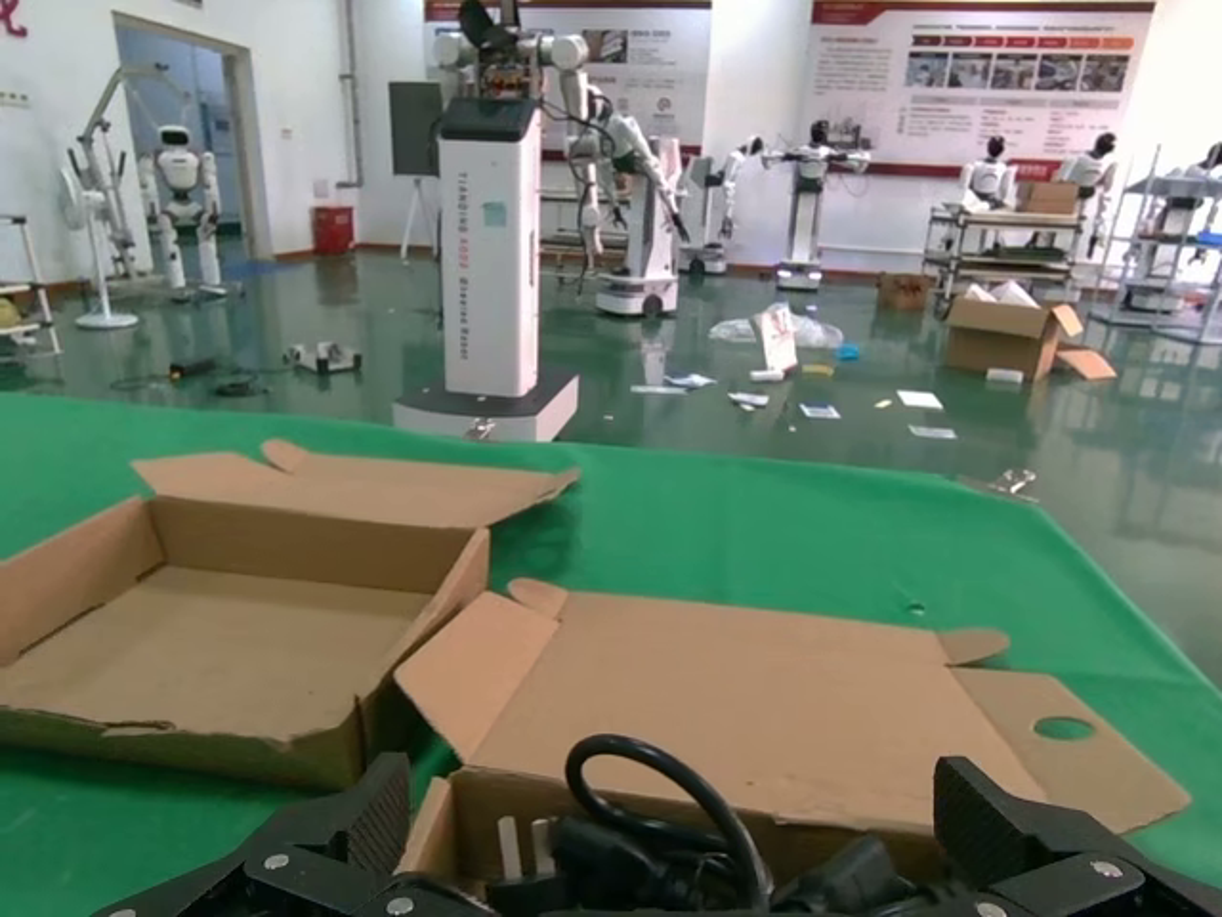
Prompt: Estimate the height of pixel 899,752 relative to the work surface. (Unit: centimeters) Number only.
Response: 3.0

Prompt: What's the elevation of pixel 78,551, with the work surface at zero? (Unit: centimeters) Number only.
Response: 3.8

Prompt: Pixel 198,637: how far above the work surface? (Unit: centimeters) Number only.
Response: 0.0

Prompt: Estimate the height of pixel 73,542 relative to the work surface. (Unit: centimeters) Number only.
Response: 4.5

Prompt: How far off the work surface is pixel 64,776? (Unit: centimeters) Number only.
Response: 0.0

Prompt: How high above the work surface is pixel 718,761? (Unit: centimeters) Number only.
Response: 3.6

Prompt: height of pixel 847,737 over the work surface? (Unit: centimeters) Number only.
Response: 2.9

